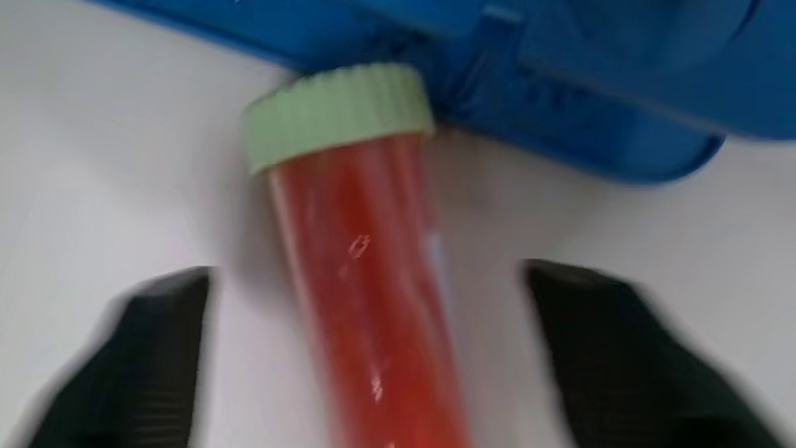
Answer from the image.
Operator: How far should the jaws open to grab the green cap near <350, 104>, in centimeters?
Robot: Approximately 1.3 cm.
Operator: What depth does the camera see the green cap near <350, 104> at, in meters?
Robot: Approximately 0.104 m.
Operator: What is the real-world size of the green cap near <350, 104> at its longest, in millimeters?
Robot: Approximately 34 mm.
